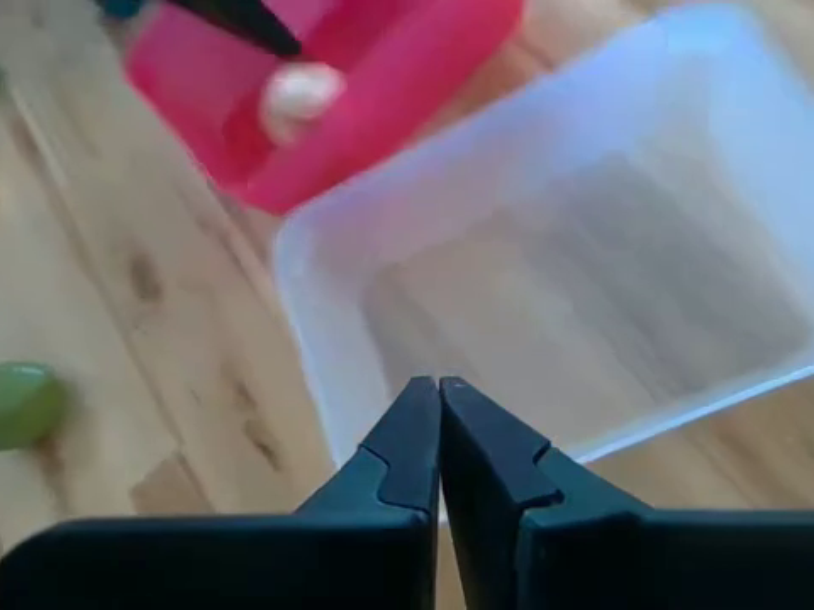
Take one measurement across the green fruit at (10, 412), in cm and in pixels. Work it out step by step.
Physical size ≈ 4.6 cm
Opposite edges: (10, 363), (10, 448)
Size in the image = 448 - 363 = 85 px
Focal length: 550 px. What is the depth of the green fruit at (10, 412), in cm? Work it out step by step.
Distance = focal length · physical size / size in the image = 550 · 4.6 / 85 = 29.8 cm
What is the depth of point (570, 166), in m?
0.26
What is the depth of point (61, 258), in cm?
35.4
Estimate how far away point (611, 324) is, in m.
0.23
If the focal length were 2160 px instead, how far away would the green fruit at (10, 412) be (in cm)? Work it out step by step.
Distance = focal length · physical size / size in the image = 2160 · 4.6 / 85 = 116.9 cm
